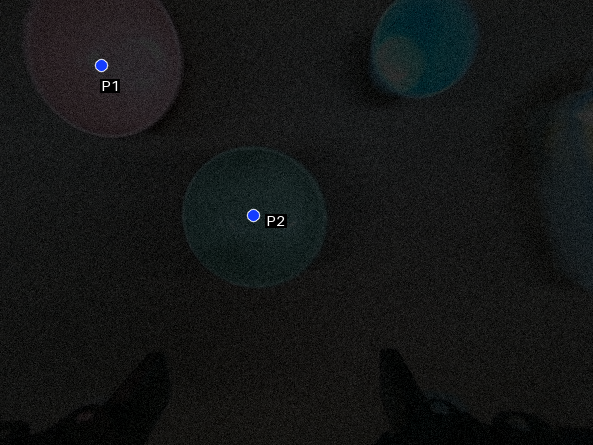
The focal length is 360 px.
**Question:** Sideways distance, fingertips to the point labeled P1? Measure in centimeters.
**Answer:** Left by 18 cm.

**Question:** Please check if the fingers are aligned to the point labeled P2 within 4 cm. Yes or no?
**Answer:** No.

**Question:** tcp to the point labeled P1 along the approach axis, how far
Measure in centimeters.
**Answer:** 22 cm.

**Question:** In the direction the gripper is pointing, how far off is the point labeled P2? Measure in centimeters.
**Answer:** 23 cm.

